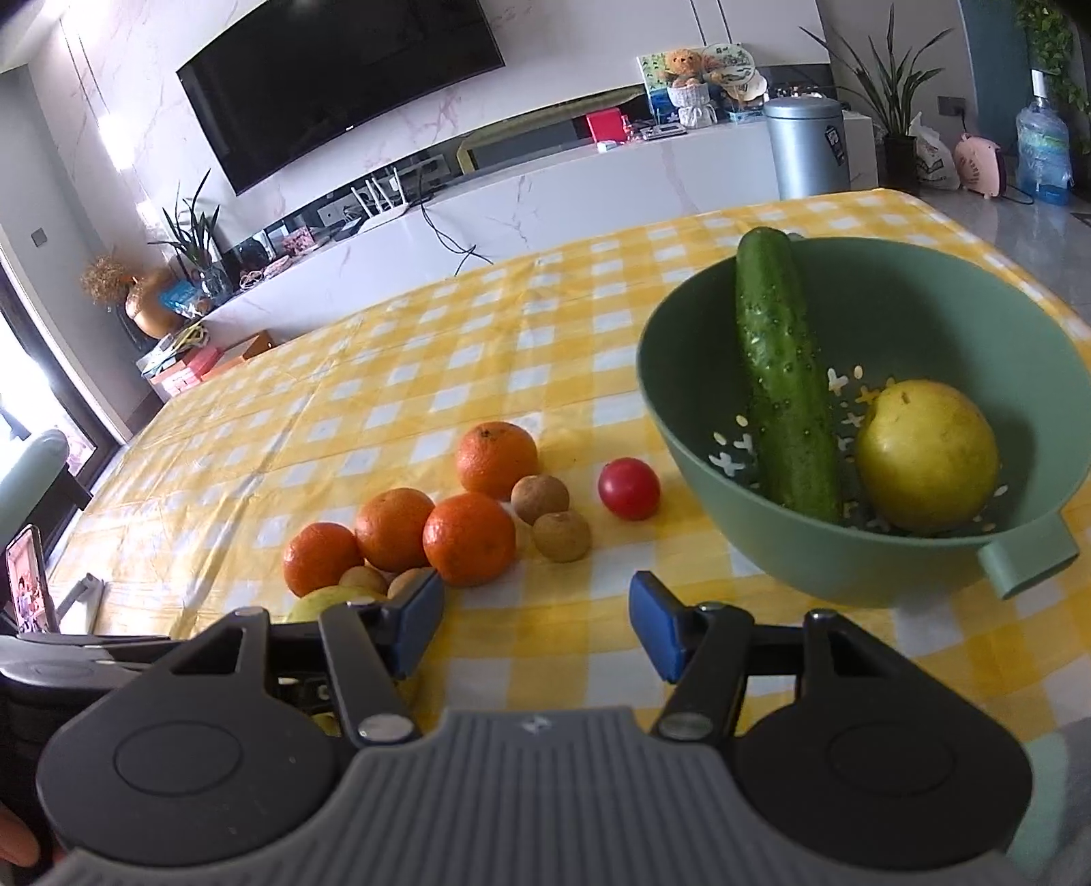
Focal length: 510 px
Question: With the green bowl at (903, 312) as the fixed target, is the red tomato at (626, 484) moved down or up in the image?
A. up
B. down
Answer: A

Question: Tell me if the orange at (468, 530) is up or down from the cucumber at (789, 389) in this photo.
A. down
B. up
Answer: A

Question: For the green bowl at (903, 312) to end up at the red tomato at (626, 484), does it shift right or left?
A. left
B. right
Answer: A

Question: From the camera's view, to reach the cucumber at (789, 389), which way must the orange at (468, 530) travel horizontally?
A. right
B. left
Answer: A

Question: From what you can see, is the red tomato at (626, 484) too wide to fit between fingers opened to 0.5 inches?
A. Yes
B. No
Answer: A

